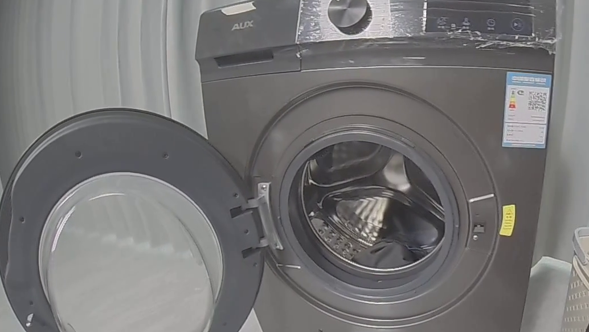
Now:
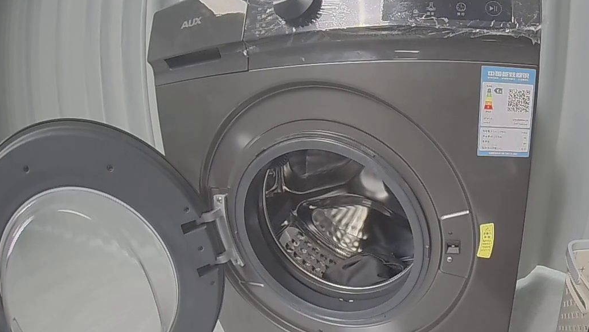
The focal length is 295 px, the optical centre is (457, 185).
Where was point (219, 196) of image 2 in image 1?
[263, 184]
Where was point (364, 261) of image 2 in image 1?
[390, 246]
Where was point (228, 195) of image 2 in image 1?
[272, 183]
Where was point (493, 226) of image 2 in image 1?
[514, 207]
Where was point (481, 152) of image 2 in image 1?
[505, 143]
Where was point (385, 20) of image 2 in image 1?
[426, 31]
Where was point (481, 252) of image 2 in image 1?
[503, 231]
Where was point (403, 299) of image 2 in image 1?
[431, 275]
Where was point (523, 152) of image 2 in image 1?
[541, 144]
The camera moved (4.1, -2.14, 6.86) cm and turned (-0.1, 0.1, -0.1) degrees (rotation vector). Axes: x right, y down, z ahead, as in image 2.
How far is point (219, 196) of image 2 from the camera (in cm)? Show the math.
Match in image 1: (263, 184)
Lens distortion: too large to triangulate
Estimated depth ≈ 40.6 cm
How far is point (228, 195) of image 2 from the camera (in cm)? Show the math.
Match in image 1: (272, 183)
Lens distortion: too large to triangulate
Estimated depth ≈ 40.7 cm
